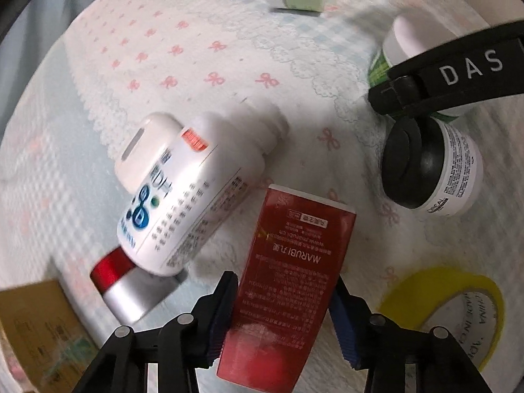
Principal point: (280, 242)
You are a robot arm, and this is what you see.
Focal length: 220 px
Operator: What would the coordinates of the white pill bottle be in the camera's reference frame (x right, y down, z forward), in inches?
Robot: [-1.7, -0.4, 3.6]
